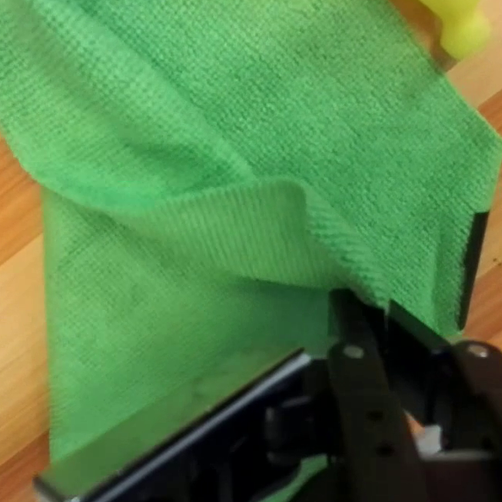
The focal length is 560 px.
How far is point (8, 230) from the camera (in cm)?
19.2
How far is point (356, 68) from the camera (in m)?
0.183
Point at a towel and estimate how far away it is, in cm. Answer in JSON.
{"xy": [251, 144], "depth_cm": 18.4}
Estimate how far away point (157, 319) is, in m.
0.194
